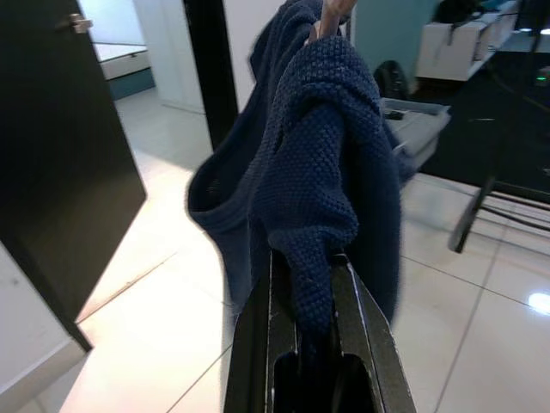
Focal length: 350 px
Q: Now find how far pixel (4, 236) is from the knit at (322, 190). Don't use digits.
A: ninety-five centimetres
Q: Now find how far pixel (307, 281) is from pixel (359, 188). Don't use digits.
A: three centimetres
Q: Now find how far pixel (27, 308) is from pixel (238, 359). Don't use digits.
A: ninety-nine centimetres
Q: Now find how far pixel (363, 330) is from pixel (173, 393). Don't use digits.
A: one hundred centimetres
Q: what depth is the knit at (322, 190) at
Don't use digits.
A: eight centimetres
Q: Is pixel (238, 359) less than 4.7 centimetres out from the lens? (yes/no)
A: no
